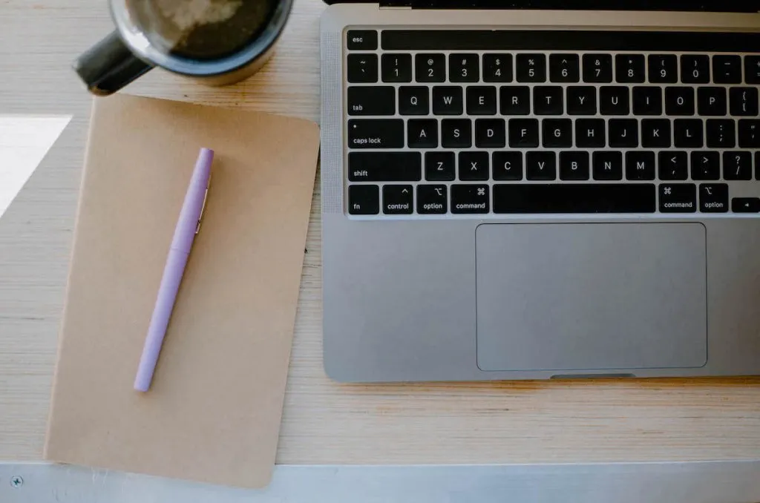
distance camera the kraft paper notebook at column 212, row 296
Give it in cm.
Around 45.2 cm.
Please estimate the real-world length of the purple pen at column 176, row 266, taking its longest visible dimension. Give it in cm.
Looks like 14.2 cm.
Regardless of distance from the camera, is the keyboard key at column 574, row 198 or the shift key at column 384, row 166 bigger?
Probably the keyboard key.
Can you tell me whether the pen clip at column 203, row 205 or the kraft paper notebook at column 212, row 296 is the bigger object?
The kraft paper notebook is the bigger object.
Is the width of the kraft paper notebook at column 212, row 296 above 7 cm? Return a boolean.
true
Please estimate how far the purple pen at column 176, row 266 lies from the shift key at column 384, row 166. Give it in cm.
13.2 cm
